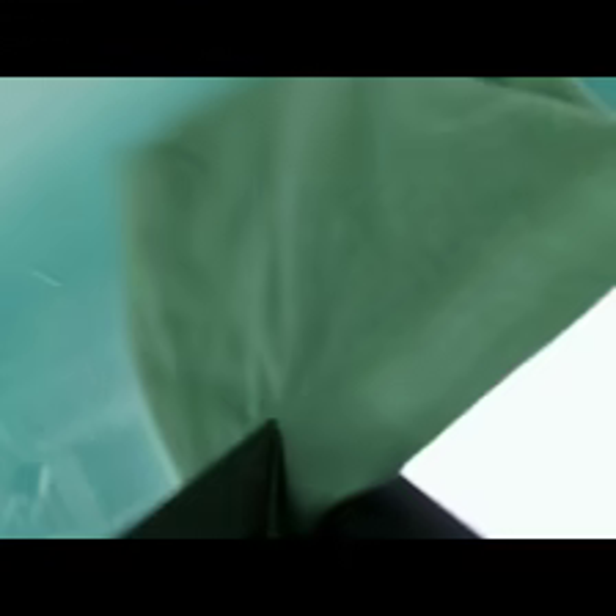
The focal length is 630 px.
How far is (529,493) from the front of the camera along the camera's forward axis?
0.401 metres

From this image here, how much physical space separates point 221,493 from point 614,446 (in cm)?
34.5

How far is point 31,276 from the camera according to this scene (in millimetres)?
465

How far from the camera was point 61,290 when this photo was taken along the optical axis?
18.08 inches

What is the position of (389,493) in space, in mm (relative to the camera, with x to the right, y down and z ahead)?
(24, 29, 122)

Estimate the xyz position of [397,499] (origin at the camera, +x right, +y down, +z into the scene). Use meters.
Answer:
(0.025, 0.030, 0.119)

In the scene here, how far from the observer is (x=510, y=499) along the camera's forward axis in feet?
1.325

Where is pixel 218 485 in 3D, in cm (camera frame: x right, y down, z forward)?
(-1.0, 2.8, 12.4)

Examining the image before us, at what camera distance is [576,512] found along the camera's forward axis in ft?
1.297

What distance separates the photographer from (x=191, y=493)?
120mm

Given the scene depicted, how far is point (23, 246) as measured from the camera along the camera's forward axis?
466 millimetres

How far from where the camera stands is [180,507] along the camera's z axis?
115 mm

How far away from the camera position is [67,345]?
0.460 meters
